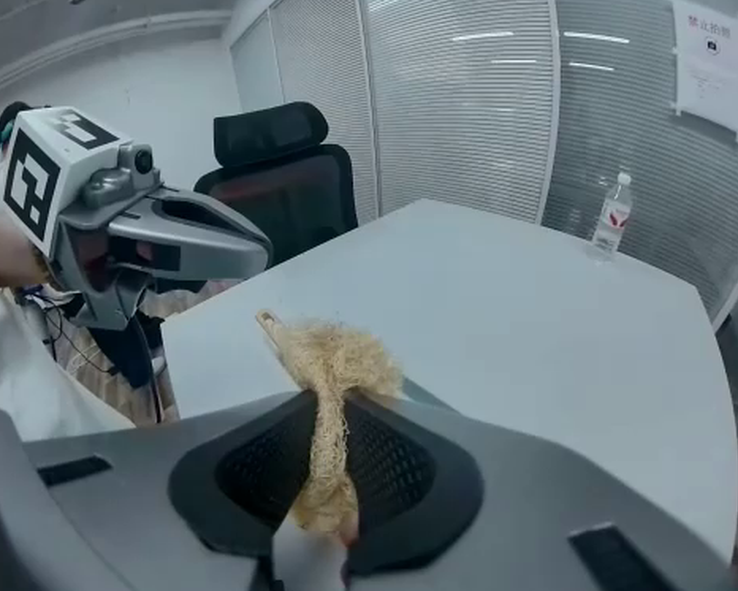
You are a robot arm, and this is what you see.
sensor-to-point at 208,442 distance - 51 millimeters
further back: the point at 512,285 or the point at 388,186 - The point at 388,186
line length the point at 512,285 to the point at 414,306 - 196 millimeters
the point at 414,306 z distance from camera - 400 millimeters
camera distance the point at 209,350 minus the point at 330,414 - 222 millimeters
the point at 349,376 depth value - 114 millimeters
